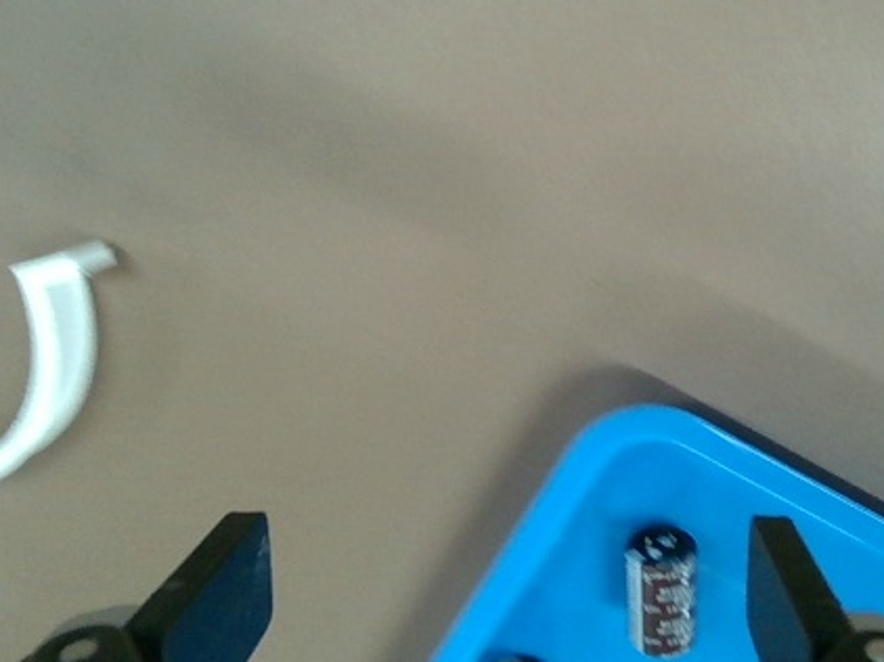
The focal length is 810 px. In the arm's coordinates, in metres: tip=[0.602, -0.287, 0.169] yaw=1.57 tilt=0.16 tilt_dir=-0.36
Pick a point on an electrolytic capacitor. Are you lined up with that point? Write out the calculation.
Electrolytic capacitor: at (663, 552)
Spot straight below the gripper: (558, 303)
Gap right in the picture ≈ 0.043 m
Gap up in the picture ≈ -0.102 m
Picture right, in the arm's axes = (cos(yaw), sin(yaw)) = (cos(1.57), sin(1.57)) = (0.001, 1.000)
Picture up, in the arm's axes = (-sin(yaw), cos(yaw)) = (-1.000, 0.001)
Move = gap right * picture right + gap up * picture up = 0.043 * (0.001, 1.000) + (-0.102) * (-1.000, 0.001) = (0.102, 0.043) m
Goal = tip + move = (0.602, -0.287) + (0.102, 0.043) = (0.704, -0.244) m
Distance to move = sqrt(0.102^2 + 0.043^2) = 0.111 m
Lined up (within 0.02 m)? 0.111 >= 0.02, so no
